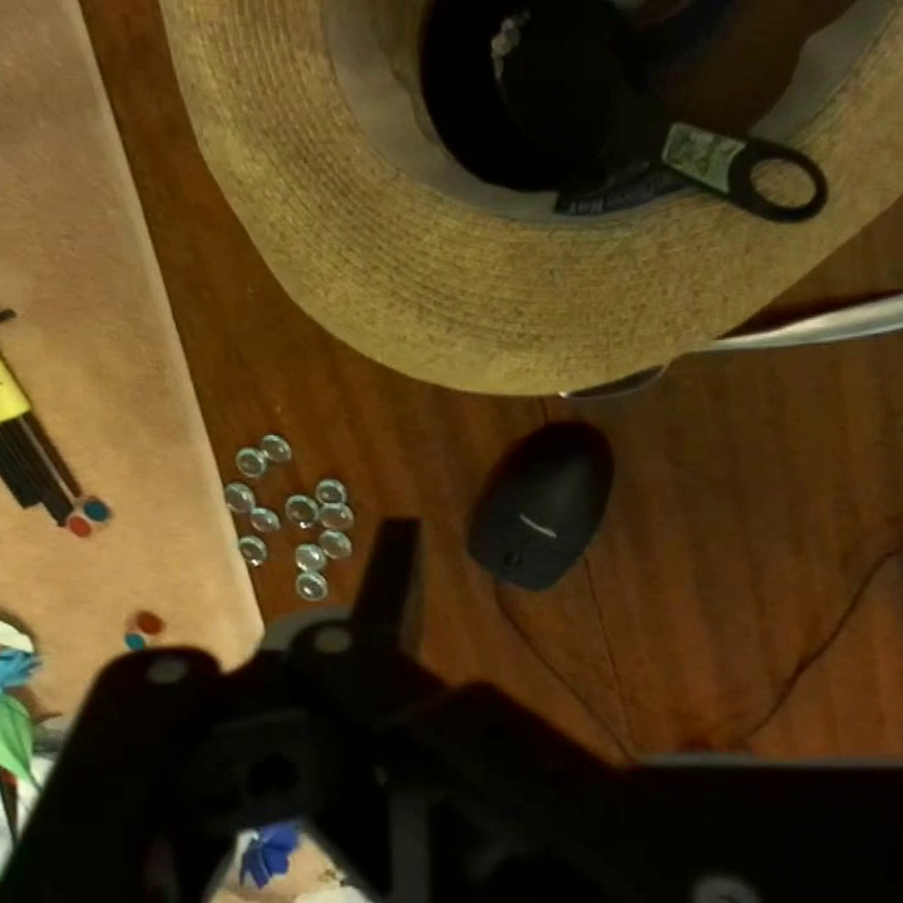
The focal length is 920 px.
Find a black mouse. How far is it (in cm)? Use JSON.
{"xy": [543, 509], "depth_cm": 48.5}
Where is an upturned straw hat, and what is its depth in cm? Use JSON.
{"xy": [485, 302], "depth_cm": 34.3}
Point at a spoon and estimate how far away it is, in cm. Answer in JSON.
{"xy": [860, 315], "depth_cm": 43.1}
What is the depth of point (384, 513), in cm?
54.8
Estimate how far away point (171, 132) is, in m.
0.461
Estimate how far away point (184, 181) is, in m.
0.472
